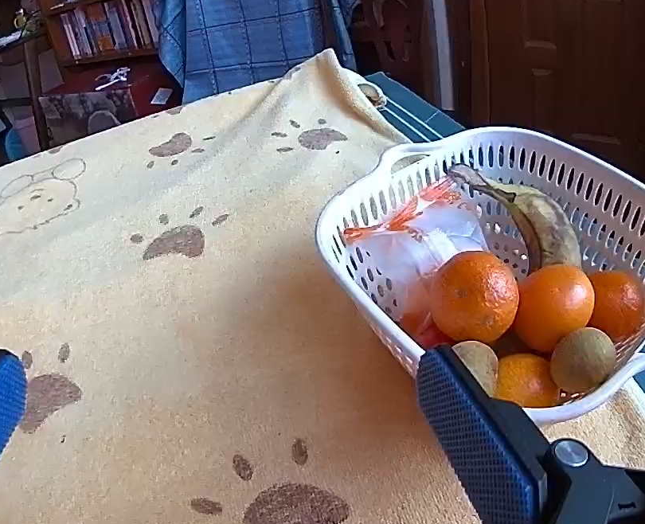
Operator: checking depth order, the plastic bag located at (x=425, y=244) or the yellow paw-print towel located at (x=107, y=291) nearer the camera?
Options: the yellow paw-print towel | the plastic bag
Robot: the plastic bag
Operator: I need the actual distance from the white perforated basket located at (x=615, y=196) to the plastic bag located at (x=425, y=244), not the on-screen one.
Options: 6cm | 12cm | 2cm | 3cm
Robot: 12cm
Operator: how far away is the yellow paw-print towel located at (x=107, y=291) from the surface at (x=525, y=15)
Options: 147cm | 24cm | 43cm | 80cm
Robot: 147cm
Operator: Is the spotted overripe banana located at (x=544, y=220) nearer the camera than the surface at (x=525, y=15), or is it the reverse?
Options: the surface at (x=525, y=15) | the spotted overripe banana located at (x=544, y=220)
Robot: the spotted overripe banana located at (x=544, y=220)
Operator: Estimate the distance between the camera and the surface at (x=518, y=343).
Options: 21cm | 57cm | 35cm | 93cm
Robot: 21cm
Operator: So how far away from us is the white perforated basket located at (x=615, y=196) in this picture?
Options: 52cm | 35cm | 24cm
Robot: 24cm
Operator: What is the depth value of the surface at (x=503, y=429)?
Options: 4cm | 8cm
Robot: 8cm
